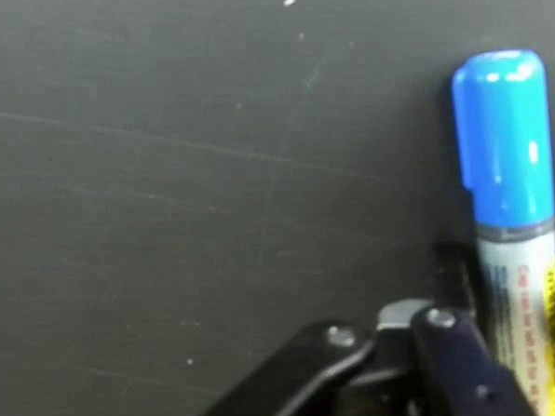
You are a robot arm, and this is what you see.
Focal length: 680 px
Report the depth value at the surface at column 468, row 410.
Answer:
approx. 9.0 centimeters
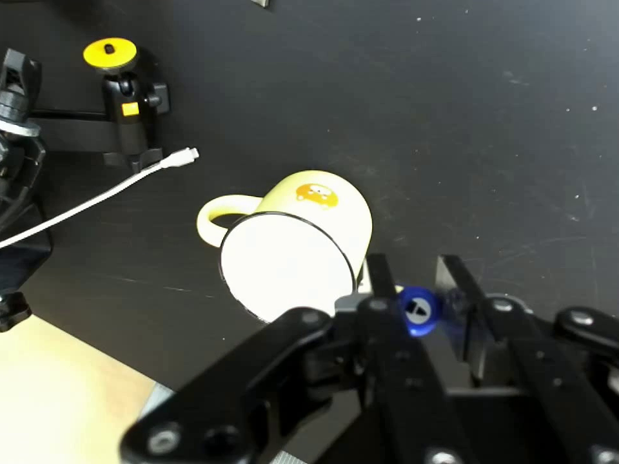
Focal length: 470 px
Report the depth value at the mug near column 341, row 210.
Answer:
approx. 31.8 centimeters
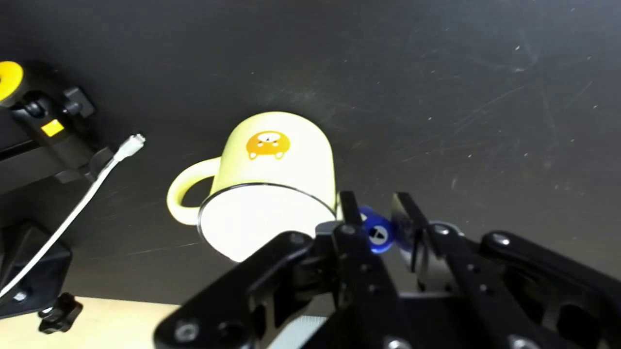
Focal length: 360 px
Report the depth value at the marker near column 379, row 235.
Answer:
approx. 16.1 centimeters
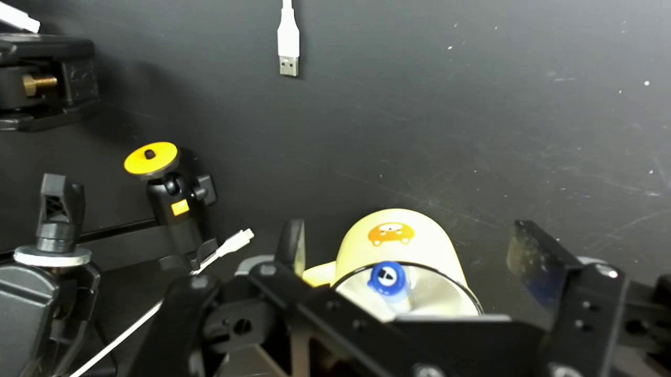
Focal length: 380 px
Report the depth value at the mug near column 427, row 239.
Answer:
approx. 23.7 centimeters
